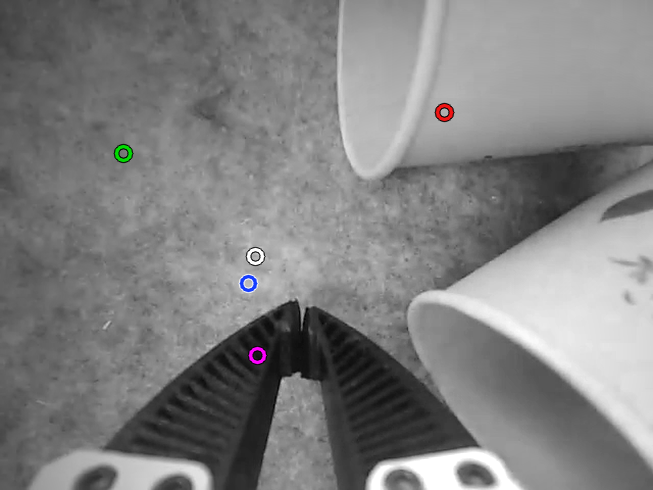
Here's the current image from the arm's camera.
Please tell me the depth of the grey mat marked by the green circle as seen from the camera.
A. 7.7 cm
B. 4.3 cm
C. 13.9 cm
C
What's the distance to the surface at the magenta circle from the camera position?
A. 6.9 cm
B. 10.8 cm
B
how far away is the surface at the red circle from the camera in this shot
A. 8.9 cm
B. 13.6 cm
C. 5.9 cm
A
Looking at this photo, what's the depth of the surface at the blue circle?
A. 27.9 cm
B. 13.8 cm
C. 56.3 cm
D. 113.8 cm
B
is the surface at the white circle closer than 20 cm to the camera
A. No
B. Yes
B
